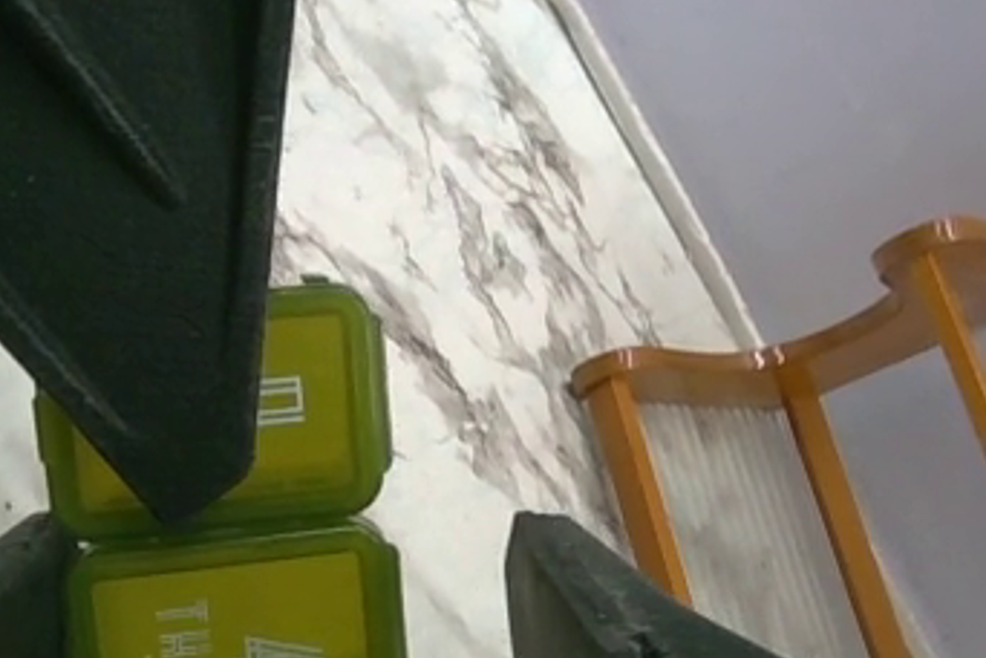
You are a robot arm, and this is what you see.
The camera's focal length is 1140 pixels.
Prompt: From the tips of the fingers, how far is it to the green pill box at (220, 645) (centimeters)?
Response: 1.9

